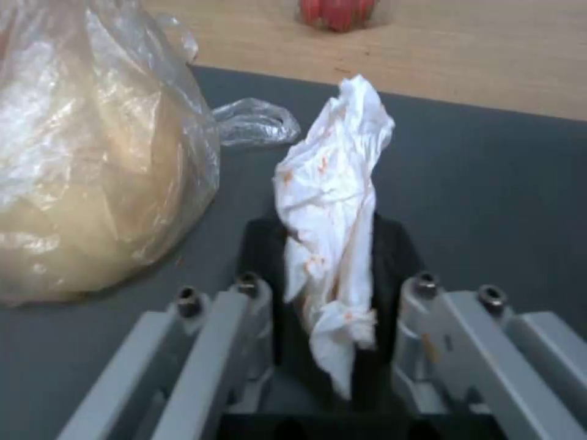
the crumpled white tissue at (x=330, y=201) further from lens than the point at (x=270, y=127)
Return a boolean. False
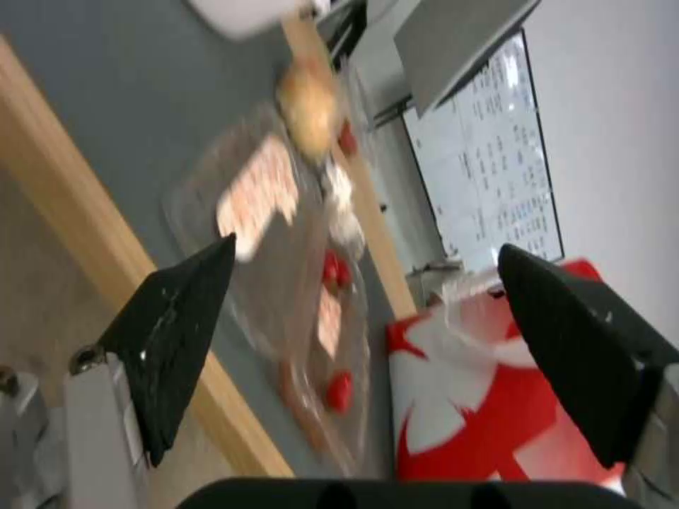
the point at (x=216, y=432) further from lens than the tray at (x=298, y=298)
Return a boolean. False
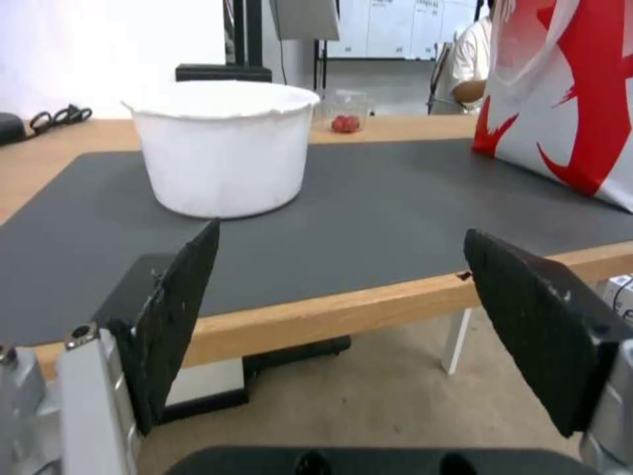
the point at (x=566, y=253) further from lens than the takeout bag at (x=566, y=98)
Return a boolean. False
